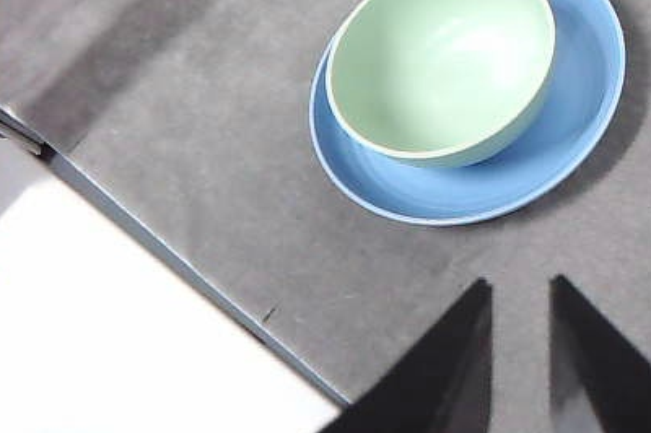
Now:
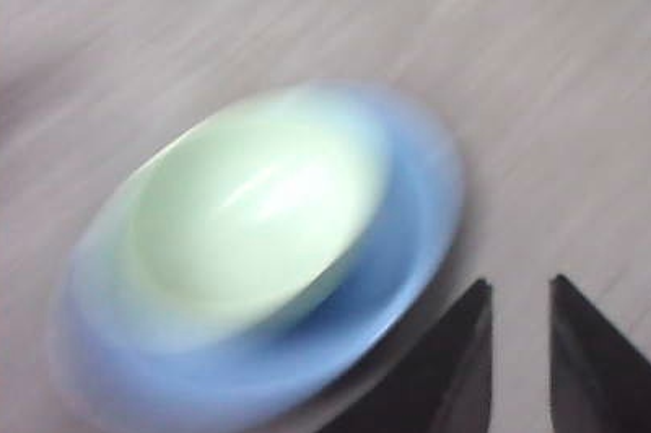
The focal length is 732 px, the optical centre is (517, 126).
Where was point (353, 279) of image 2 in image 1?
[543, 120]
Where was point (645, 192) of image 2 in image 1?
out of view
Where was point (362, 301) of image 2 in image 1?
[546, 145]
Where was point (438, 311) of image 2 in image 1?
[618, 154]
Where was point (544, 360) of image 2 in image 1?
out of view
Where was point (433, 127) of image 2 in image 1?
out of view
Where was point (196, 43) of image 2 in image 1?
out of view
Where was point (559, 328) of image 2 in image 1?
on the gripper
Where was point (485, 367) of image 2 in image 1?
on the gripper
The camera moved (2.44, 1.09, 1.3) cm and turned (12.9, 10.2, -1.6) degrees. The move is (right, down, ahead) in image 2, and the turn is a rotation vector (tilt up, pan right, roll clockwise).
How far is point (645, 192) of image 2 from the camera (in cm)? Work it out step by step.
Match in image 1: out of view, so can't triangulate
Depth by eye ≈ 44.1 cm
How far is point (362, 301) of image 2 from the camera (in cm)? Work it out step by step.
Match in image 1: (546, 145)
Lens distortion: small
With the camera's turn undone = (546, 145) rotated by (-12.9, -10.2, 1.6) degrees = (410, 314)
Disparity in x = 410 − 362 = 48 px
Pixels from centre = 410 − 517 = -107 px
Depth = (focal length × move right − pixels from centre × move ahead) ÷ disparity = (732 × 2.44 − (-107) × 1.3) ÷ 48 = (1786.08 − (-139.1)) ÷ 48 = 1925.18 ÷ 48 = 40.1 cm
